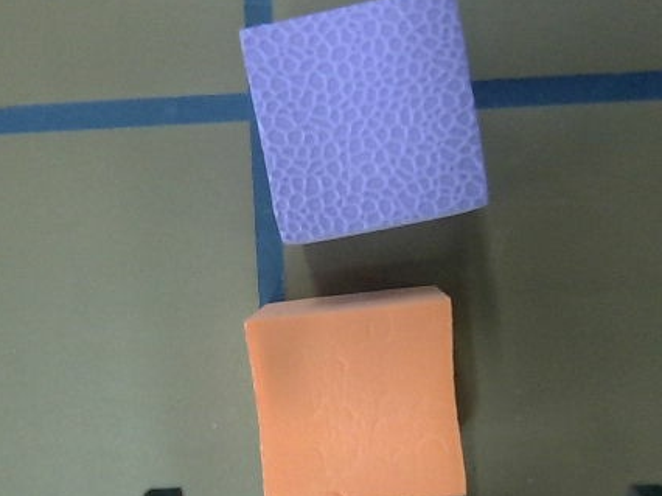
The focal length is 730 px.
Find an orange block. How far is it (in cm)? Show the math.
Pixel: (350, 369)
Opposite edges: (259, 409), (452, 391)
Apparent span = √((452 − 259)² + (409 − 391)²) = 194 px
Real span ≈ 5.7 cm
Distance from the camera = focal length × real span ÷ apparent span = 730 × 5.7 ÷ 194 = 21.4 cm
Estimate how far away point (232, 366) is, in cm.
27.3
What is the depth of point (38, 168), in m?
0.266
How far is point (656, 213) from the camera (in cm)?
25.9
